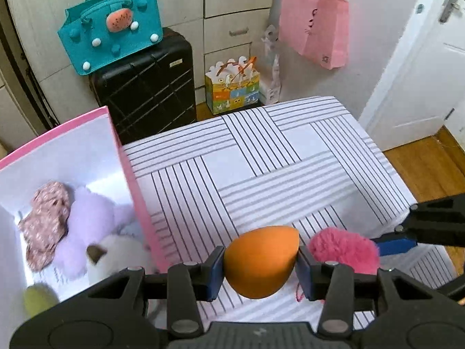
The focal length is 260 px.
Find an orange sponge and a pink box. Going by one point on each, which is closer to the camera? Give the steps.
Orange sponge: at (260, 260), depth ≈ 12.7 cm
Pink box: at (79, 153), depth ≈ 24.1 cm
Comparison: 12.7 < 24.1
Answer: orange sponge
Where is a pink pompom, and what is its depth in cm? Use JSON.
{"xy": [355, 250], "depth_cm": 17.5}
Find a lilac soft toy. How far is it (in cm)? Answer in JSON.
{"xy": [94, 218], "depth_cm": 23.5}
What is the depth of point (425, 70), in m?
0.741
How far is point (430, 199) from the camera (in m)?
1.169
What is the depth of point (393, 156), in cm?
127.5
